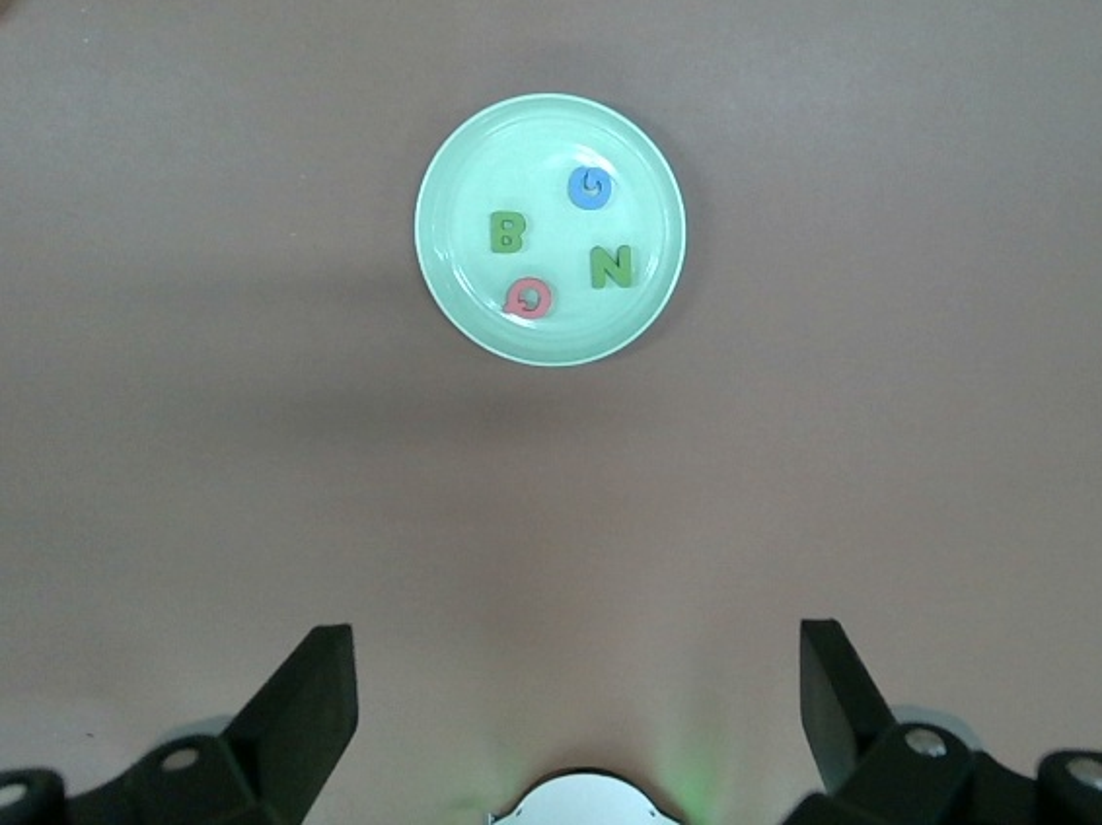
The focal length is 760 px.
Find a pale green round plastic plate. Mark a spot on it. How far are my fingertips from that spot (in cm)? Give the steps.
Where the fingertips would meet: at (577, 635), depth ≈ 16.4 cm
Pale green round plastic plate: at (548, 203), depth ≈ 56.9 cm
Ahead = object depth - fingertip depth = 56.9 - 16.4 = 40.5 cm
Right of the fingertips ≈ -4.9 cm
Down from the fingertips ≈ -17.9 cm
Total distance = sqrt(ahead^2 + right^2 + down^2) = sqrt(40.5^2 + (-4.9)^2 + (-17.9)^2) = 44.5 cm
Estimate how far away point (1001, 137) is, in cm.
55.9
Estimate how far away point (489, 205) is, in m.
0.568
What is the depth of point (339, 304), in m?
0.590
